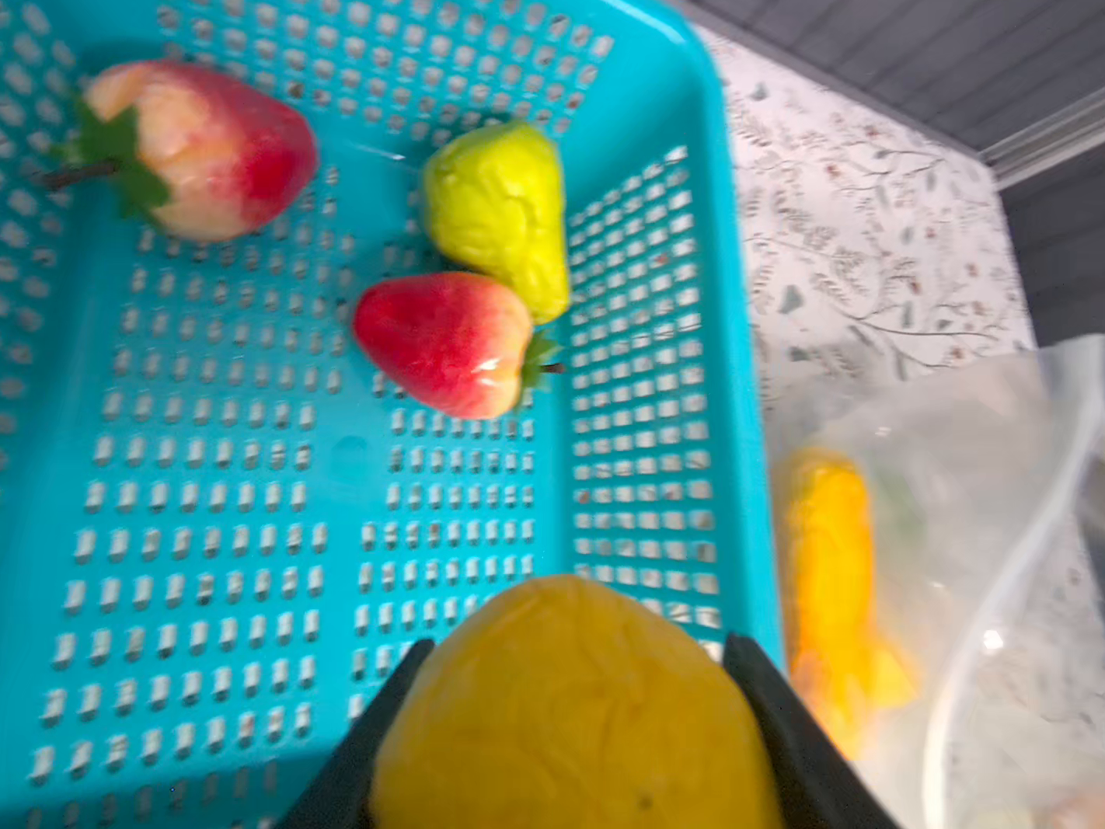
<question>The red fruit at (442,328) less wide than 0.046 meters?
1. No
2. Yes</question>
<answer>1.</answer>
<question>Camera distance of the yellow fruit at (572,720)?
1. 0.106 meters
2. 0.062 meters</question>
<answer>2.</answer>
